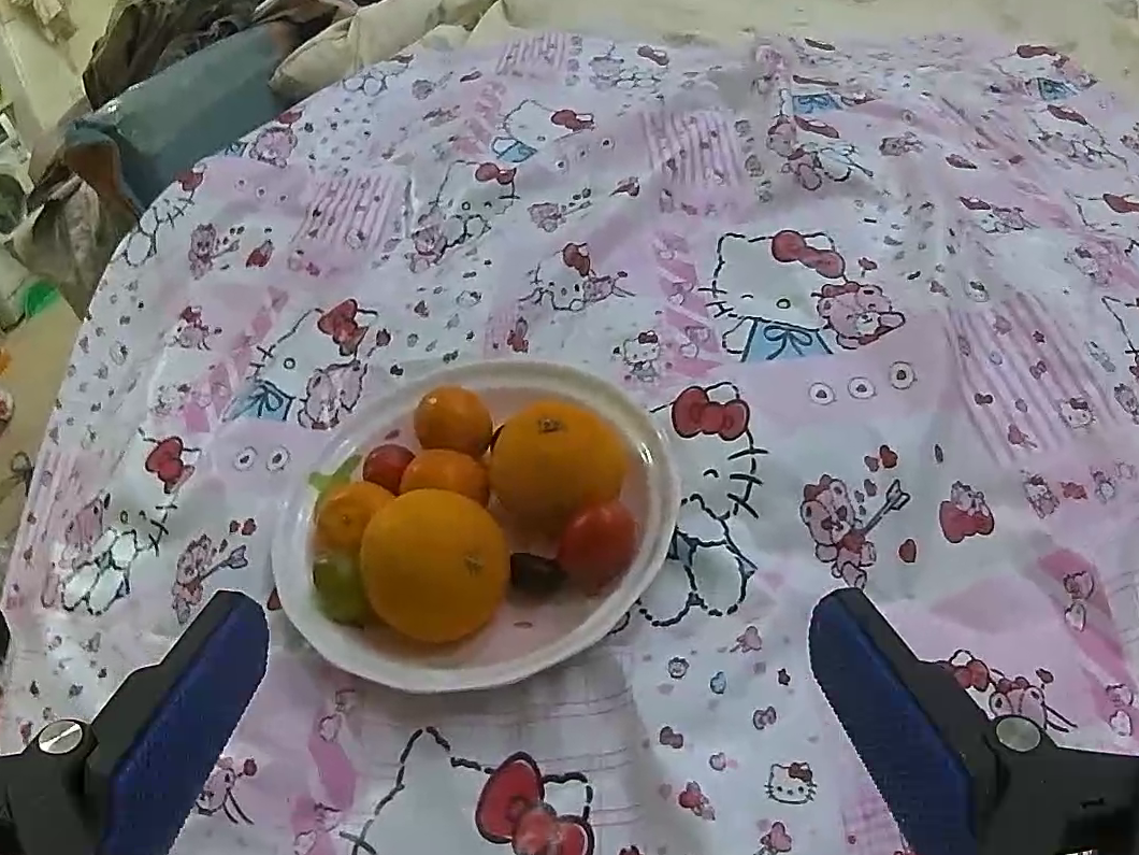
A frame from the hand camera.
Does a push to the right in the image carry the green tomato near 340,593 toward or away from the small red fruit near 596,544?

toward

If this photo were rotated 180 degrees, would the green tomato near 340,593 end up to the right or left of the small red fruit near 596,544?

right

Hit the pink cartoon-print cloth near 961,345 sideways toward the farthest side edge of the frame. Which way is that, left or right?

left

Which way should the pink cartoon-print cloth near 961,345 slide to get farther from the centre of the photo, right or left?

right

